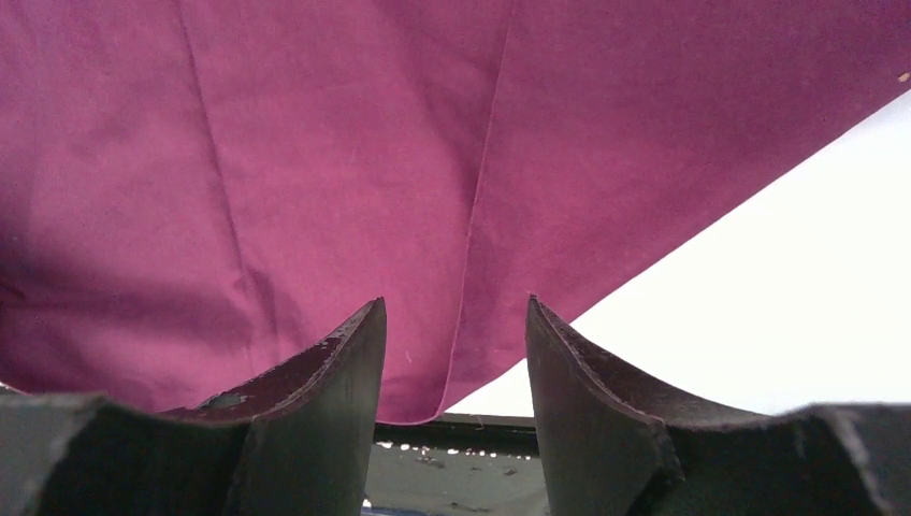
Input: distance left right from fingers to the cloth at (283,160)?
Output: Left: 98 mm.
Input: If the end effector travels 100 mm straight along where it's pointed, does it stop short of the cloth?
Output: Yes.
